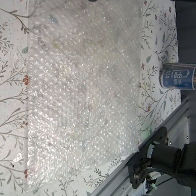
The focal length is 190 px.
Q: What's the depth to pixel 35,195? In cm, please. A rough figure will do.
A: 27 cm
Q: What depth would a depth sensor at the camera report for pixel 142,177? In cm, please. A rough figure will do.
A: 51 cm
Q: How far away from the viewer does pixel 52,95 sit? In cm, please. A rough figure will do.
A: 28 cm
